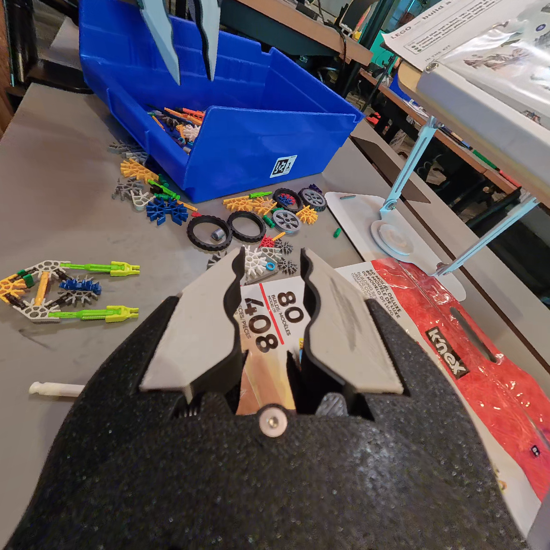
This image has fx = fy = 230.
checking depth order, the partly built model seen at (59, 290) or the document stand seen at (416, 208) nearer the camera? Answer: The partly built model is closer.
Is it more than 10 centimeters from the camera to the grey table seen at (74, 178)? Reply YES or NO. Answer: YES.
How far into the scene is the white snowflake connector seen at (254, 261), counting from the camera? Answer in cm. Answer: 23.4 centimeters from the camera.
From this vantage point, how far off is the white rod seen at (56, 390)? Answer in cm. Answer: Roughly 12.7 centimeters from the viewpoint.
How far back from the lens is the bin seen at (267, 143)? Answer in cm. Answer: 25.0 centimeters, roughly.
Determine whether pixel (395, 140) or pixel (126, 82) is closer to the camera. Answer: Pixel (126, 82).
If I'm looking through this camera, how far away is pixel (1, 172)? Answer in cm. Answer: About 19.6 centimeters from the camera.
